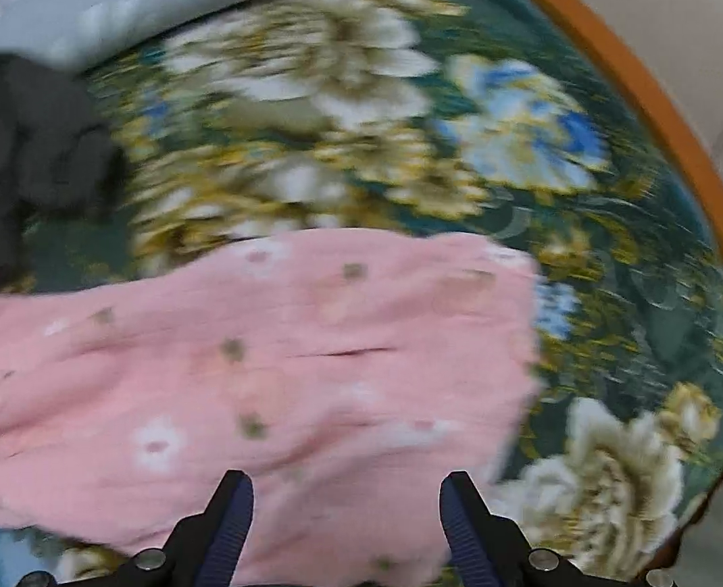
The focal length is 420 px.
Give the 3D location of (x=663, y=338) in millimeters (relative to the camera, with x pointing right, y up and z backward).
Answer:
(313, -32, -348)

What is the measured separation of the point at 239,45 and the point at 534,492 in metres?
0.515

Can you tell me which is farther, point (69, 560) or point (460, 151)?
point (460, 151)

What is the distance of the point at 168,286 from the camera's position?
0.272 m

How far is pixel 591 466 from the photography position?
306mm

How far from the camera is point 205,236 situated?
0.317 metres

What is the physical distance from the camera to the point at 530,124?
397mm

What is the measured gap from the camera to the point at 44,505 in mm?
207

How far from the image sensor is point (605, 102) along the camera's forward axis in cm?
43.1

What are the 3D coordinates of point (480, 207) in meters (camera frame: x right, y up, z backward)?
(0.106, 0.079, -0.359)

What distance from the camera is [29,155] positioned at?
283 mm

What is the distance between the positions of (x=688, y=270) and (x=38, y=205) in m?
0.668

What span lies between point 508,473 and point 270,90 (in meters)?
0.401

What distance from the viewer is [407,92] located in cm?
38.5

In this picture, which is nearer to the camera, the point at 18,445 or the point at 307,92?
the point at 18,445

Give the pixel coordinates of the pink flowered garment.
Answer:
(199,381)

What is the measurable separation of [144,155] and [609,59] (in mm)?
595

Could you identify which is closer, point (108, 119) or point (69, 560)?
point (69, 560)

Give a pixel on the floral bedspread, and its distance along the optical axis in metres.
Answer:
(402, 165), 0.359 metres
